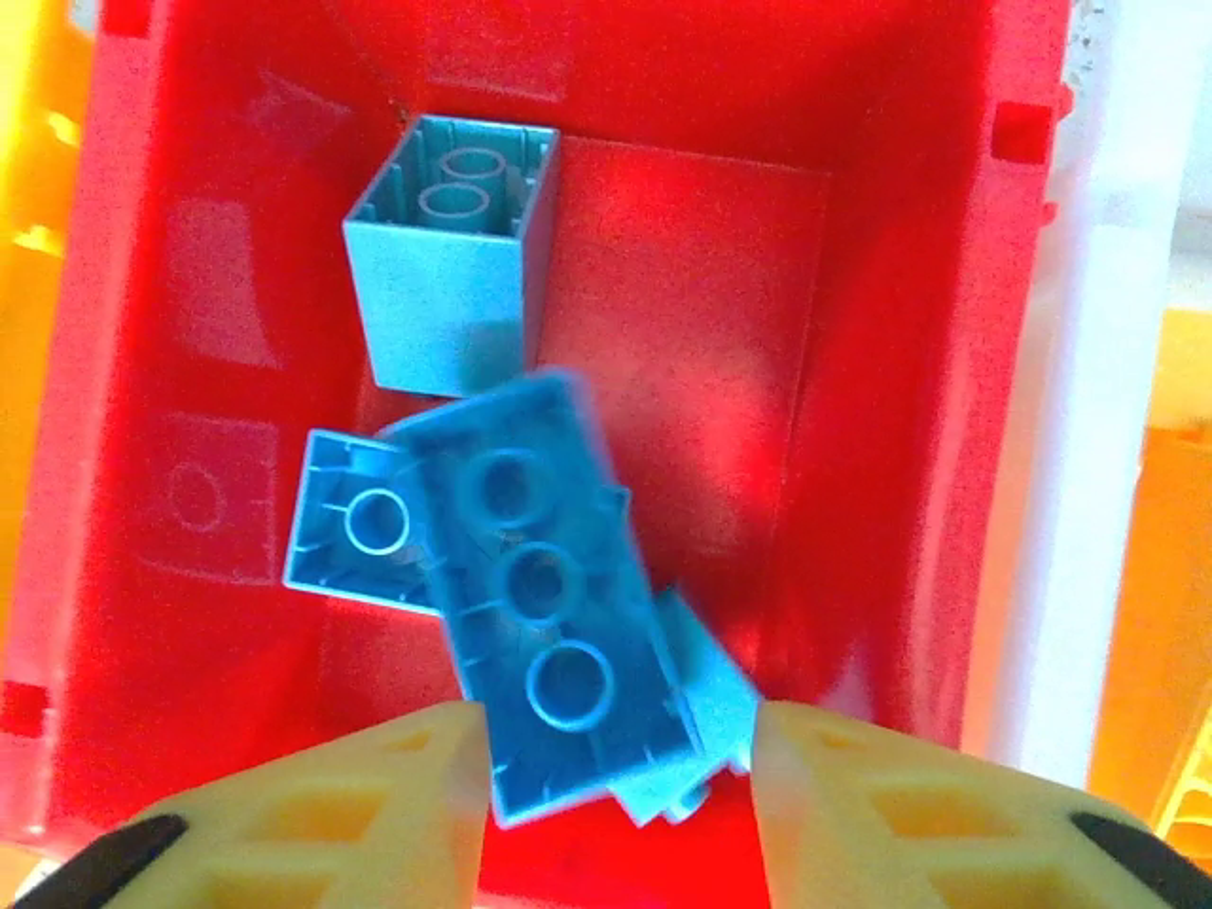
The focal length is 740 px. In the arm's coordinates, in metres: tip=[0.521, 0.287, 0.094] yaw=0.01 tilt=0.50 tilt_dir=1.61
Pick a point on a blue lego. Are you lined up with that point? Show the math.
Blue lego: pixel (540, 625)
Going straight down, the gripper lands at: (622, 675)
Offset right in the image: about -0.013 m
Offset up in the image: about 0.009 m
Image right, in the arm's axes = (cos(yaw), sin(yaw)) = (cos(0.01), sin(0.01)) = (1.000, 0.010)
Image up, in the arm's axes = (-sin(yaw), cos(yaw)) = (-0.010, 1.000)
Move = offset right * image right + offset up * image up = -0.013 * (1.000, 0.010) + 0.009 * (-0.010, 1.000) = (-0.013, 0.009) m
Target = tip + move = (0.521, 0.287) + (-0.013, 0.009) = (0.508, 0.296) m
Length of the move = sqrt((-0.013)^2 + 0.009^2) = 0.016 m
Lined up (within 0.02 m)? 0.016 < 0.02, so yes
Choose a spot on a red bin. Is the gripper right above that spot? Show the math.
Red bin: pixel (909, 379)
Going straight down, the gripper lands at: (622, 675)
Offset right in the image: about 0.040 m
Offset up in the image: about 0.046 m
Image right, in the arm's axes = (cos(yaw), sin(yaw)) = (cos(0.01), sin(0.01)) = (1.000, 0.010)
Image up, in the arm's axes = (-sin(yaw), cos(yaw)) = (-0.010, 1.000)
Move = offset right * image right + offset up * image up = 0.040 * (1.000, 0.010) + 0.046 * (-0.010, 1.000) = (0.040, 0.046) m
Target = tip + move = (0.521, 0.287) + (0.040, 0.046) = (0.561, 0.333) m
Length of the move = sqrt(0.040^2 + 0.046^2) = 0.061 m
Lined up (within 0.02 m)? 0.061 >= 0.02, so no
